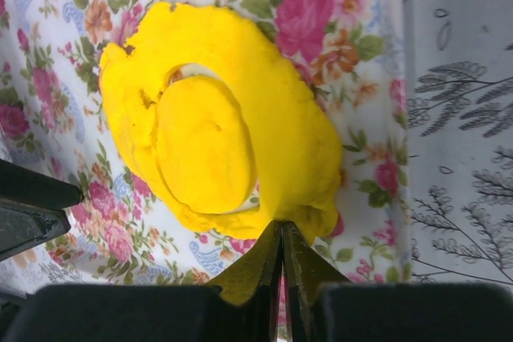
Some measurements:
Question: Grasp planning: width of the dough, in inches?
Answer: 5.0 inches.

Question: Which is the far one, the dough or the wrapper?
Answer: The wrapper.

